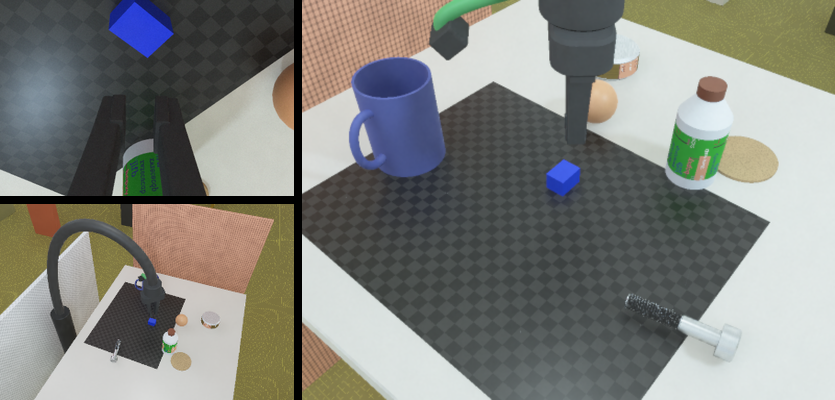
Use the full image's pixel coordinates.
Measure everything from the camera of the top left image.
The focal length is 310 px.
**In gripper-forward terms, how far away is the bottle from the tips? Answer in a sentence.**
The remaining forward travel before the fingers are even with the bottle is 0.026 metres.

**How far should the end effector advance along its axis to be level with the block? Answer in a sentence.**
The approach-axis offset between the TCP and the block is 0.057 metres.

